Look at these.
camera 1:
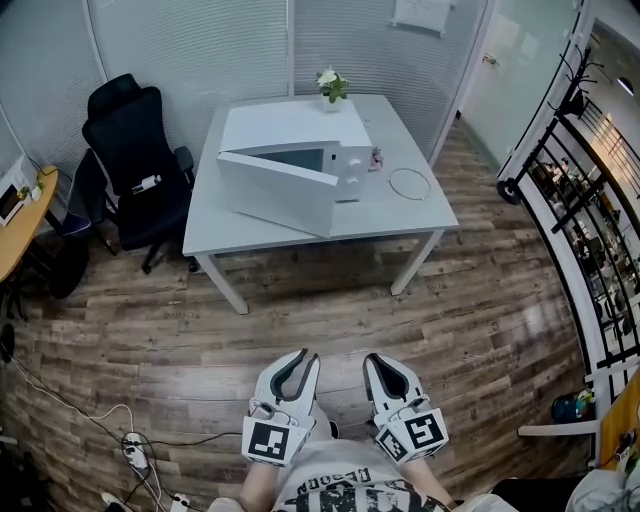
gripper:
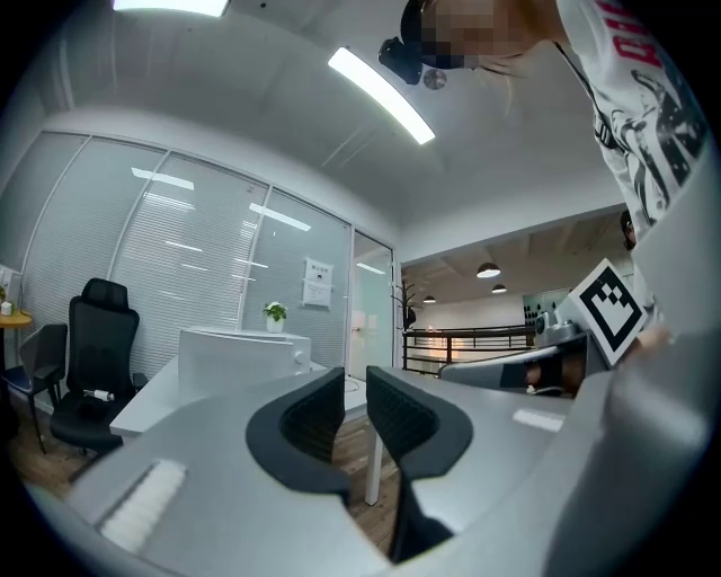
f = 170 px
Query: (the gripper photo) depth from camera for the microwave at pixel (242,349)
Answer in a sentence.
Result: The microwave at pixel (242,349) sits about 0.41 m away.
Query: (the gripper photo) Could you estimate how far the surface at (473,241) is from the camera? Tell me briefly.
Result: Depth: 1.94 m.
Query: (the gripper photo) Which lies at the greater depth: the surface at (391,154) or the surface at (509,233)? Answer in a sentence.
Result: The surface at (391,154) is further.
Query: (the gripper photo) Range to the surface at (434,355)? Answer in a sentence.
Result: I'd estimate 2.48 m.
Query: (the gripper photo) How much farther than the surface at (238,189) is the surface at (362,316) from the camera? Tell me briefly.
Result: Around 0.88 m, I think.
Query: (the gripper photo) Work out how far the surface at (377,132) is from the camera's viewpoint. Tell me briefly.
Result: Maybe 1.70 m.
